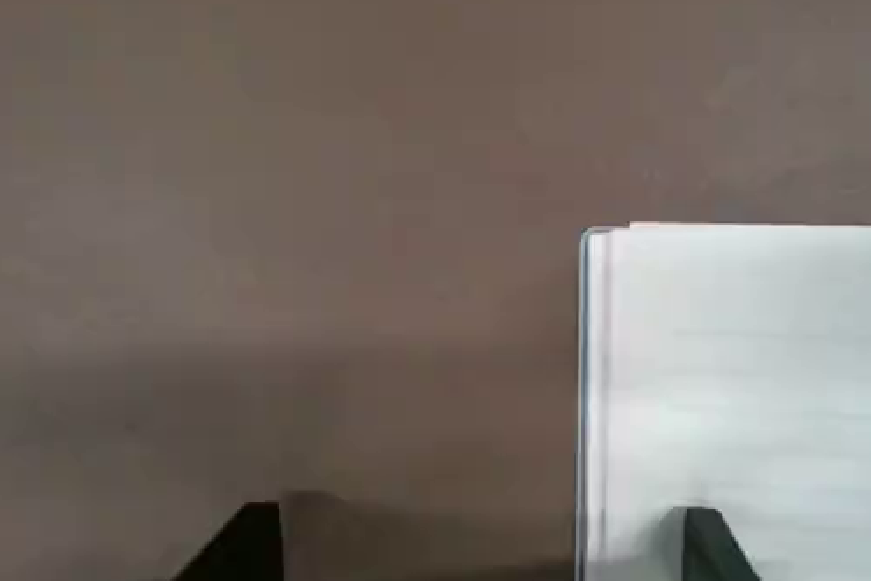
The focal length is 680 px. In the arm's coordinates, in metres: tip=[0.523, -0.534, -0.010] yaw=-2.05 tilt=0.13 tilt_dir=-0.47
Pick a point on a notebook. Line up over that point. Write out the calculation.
Notebook: at (863, 390)
Going straight down, the gripper lands at: (485, 514)
Offset right in the image ≈ 0.082 m
Offset up in the image ≈ 0.029 m
Image right, in the arm's axes = (cos(yaw), sin(yaw)) = (cos(-2.05), sin(-2.05)) = (-0.461, -0.887)
Image up, in the arm's axes = (-sin(yaw), cos(yaw)) = (0.887, -0.461)
Move = offset right * image right + offset up * image up = 0.082 * (-0.461, -0.887) + 0.029 * (0.887, -0.461) = (-0.012, -0.086) m
Goal = tip + move = (0.523, -0.534) + (-0.012, -0.086) = (0.511, -0.620) m
Distance to move = sqrt((-0.012)^2 + (-0.086)^2) = 0.087 m
Lined up before the move (within 0.02 m)? 0.087 >= 0.02, so no
